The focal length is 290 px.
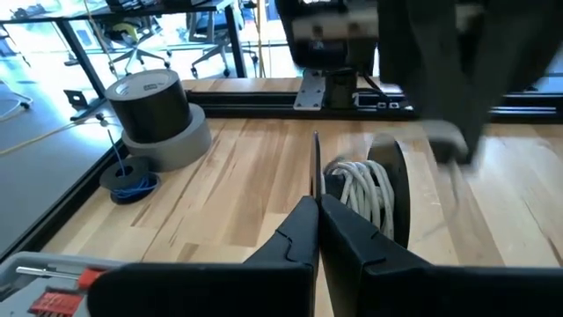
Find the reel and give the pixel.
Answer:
(315, 163)

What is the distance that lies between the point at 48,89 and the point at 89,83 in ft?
1.612

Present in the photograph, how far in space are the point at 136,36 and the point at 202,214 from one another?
327.6cm

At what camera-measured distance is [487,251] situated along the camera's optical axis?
309mm

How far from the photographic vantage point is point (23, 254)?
12.79 inches

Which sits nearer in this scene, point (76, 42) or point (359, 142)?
point (359, 142)

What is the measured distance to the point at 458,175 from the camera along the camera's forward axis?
39.9 cm

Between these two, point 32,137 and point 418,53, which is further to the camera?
point 32,137

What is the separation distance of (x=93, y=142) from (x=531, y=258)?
8.074ft

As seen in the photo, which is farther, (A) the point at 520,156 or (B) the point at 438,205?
(A) the point at 520,156

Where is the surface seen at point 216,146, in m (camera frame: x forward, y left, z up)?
(0.504, 0.119, 0.026)

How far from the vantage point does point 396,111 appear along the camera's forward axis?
1.654ft

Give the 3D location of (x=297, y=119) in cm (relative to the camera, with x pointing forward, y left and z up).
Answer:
(54.8, -2.6, 8.1)

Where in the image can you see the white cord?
(362, 189)

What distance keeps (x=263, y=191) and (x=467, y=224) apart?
0.859ft

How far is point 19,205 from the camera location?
1.611m

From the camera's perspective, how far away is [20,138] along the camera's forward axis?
7.424 feet

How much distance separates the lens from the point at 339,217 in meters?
0.082

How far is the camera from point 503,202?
0.357 m
